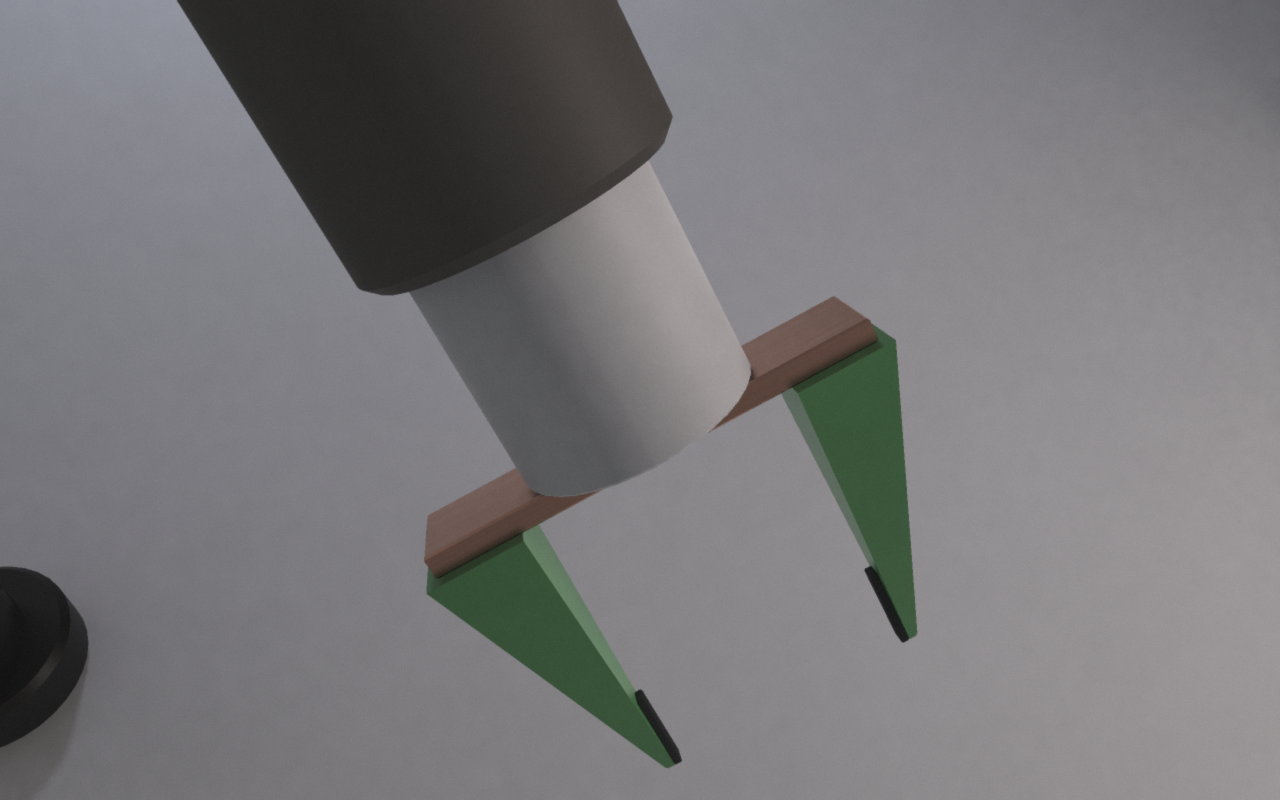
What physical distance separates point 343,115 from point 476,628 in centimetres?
11.5

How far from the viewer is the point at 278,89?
18.7 centimetres

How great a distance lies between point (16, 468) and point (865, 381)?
0.683 m

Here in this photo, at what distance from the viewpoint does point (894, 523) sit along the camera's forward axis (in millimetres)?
253

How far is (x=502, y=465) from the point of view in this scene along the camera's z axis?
73.3cm

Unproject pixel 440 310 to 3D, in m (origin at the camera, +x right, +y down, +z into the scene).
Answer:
(-0.039, -0.018, 0.213)

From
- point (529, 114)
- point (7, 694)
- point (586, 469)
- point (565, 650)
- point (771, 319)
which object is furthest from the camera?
point (771, 319)

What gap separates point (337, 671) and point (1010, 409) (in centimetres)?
48.6

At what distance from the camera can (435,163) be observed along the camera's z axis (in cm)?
18.5

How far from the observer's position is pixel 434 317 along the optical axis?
21.6 centimetres

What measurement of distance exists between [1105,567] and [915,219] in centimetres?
34.0

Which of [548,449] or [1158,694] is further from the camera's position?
[1158,694]

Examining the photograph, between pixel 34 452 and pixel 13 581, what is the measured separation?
13.4cm

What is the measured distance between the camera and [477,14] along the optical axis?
18.0 cm

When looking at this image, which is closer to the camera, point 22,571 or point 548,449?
point 548,449

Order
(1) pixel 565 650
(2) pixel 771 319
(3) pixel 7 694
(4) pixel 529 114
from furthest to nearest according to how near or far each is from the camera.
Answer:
(2) pixel 771 319
(3) pixel 7 694
(1) pixel 565 650
(4) pixel 529 114

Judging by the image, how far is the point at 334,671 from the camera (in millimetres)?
636

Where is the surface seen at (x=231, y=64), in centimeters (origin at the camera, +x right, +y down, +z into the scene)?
(-7.2, -5.9, 19.2)

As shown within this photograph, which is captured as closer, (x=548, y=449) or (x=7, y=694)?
(x=548, y=449)

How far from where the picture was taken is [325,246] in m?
0.872

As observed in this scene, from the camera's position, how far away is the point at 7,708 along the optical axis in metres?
0.586

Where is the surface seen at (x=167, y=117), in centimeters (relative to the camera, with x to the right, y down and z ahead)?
(-42.9, -25.6, 98.1)

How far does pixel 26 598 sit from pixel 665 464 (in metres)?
0.395
